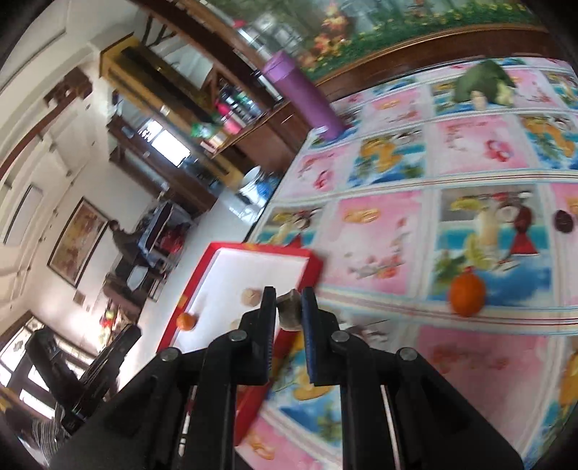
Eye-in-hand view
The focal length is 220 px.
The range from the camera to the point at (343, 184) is 32.3 cm.
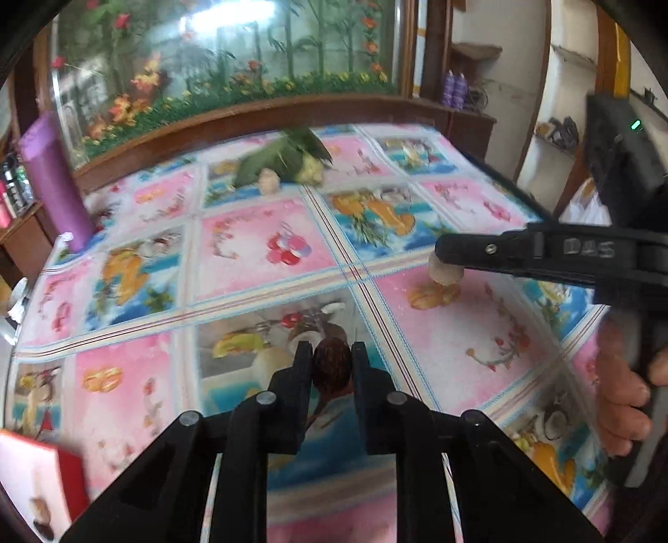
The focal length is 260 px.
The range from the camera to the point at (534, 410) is 12.7 cm.
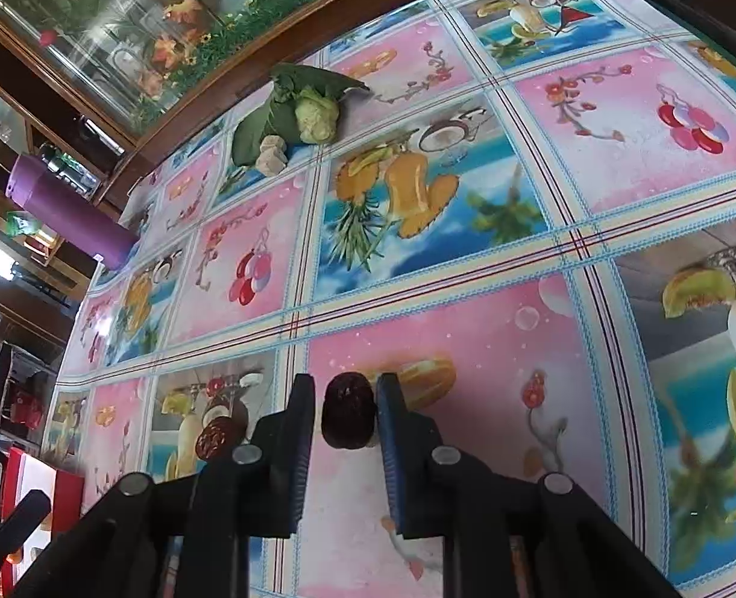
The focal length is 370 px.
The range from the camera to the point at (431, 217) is 18.3 cm.
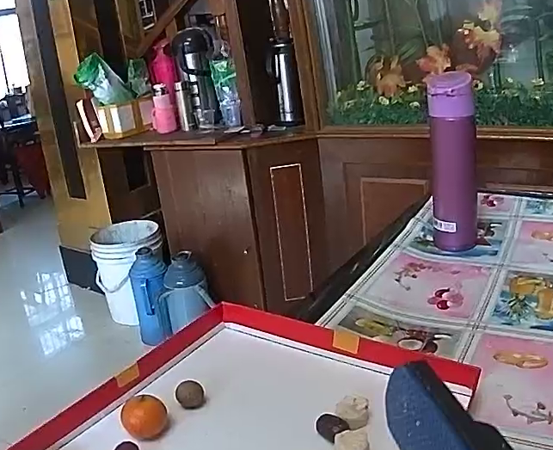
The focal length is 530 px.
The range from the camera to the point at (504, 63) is 138.8 cm.
